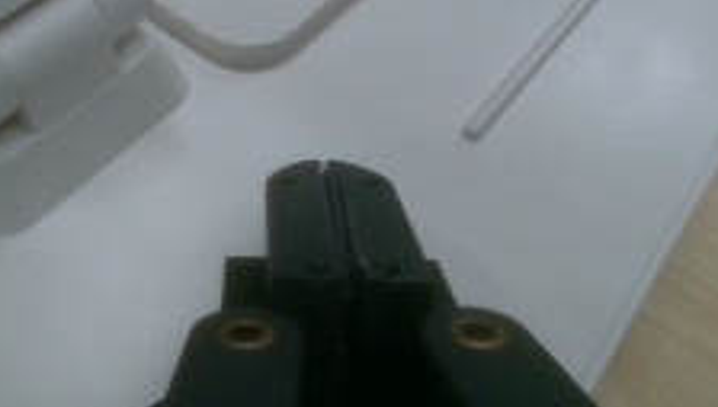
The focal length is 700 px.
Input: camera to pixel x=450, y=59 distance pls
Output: Somewhere near 0.15 meters.
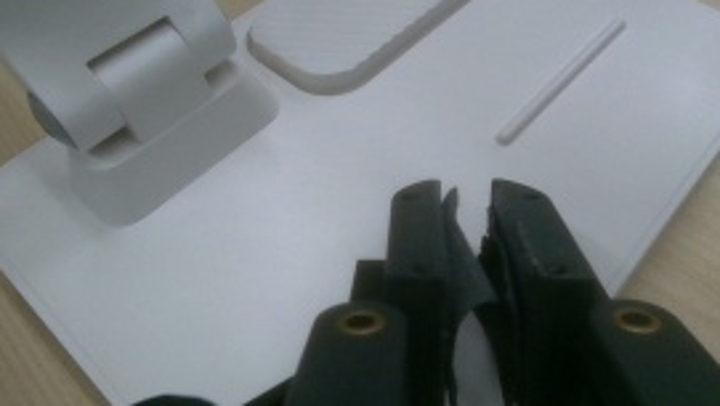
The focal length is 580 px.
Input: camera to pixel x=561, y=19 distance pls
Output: Somewhere near 0.15 meters.
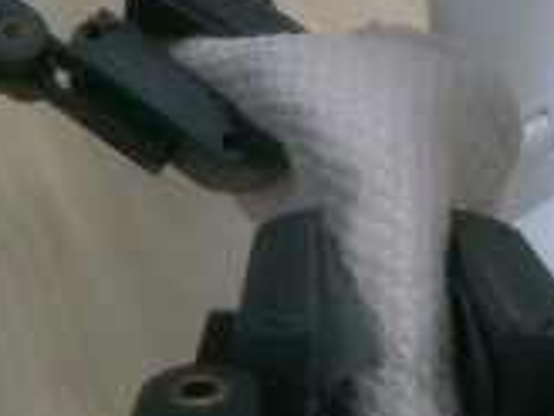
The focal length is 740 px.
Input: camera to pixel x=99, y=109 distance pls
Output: Somewhere near 0.14 meters.
